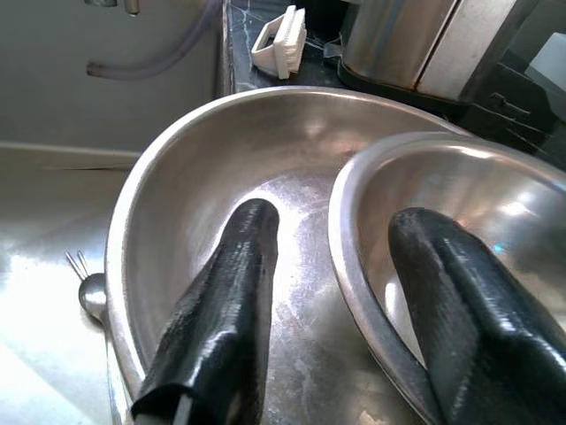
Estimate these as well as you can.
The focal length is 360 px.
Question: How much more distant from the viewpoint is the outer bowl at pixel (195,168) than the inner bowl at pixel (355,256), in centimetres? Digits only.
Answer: 5.8

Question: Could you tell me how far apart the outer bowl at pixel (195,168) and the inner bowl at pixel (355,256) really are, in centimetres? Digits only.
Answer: 8.6

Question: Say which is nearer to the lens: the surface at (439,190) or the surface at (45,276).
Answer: surface at (439,190)

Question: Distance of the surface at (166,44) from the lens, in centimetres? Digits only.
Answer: 40.0

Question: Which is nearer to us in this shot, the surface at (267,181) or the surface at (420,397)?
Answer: surface at (420,397)

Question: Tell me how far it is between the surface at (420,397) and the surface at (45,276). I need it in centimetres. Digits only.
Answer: 41.2

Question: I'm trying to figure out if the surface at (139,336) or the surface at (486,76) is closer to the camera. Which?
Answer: surface at (139,336)

